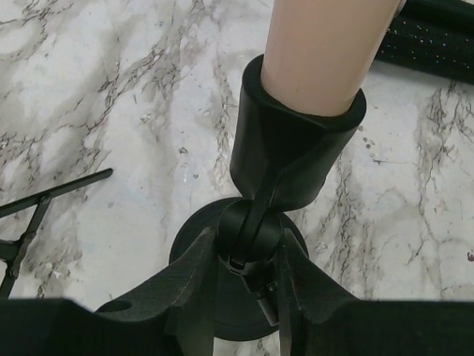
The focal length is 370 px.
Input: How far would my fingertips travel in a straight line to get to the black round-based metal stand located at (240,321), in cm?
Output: 15.6
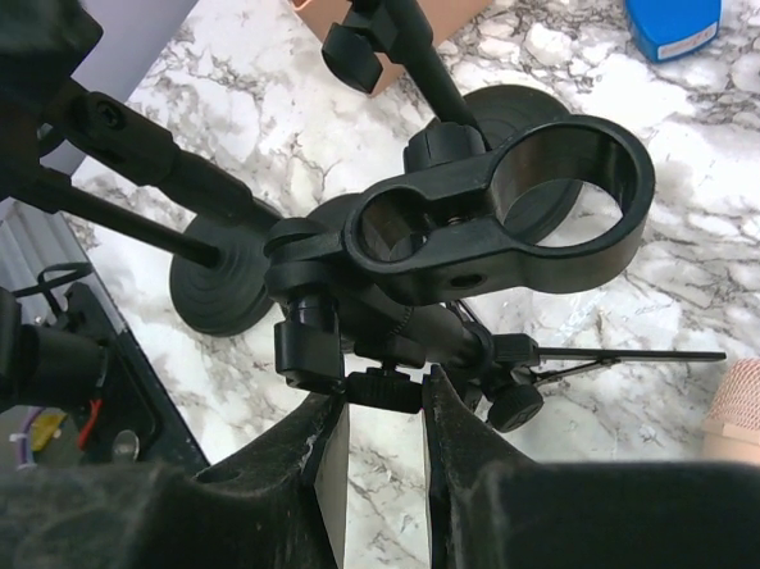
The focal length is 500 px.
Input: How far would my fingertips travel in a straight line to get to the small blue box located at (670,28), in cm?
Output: 25.6
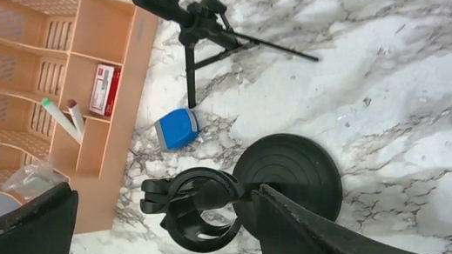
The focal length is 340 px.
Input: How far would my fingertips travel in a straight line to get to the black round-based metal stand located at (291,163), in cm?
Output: 21.0
